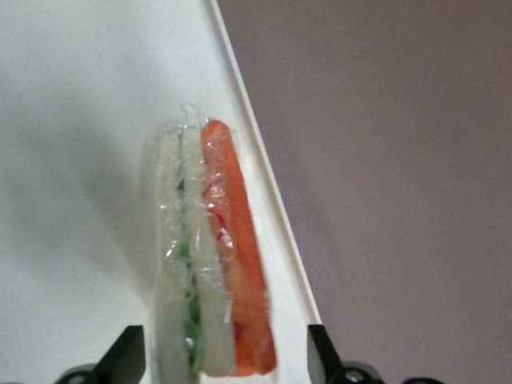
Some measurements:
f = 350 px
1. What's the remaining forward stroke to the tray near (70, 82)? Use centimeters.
6.3 cm
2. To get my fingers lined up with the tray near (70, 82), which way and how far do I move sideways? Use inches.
3.8 in to the left
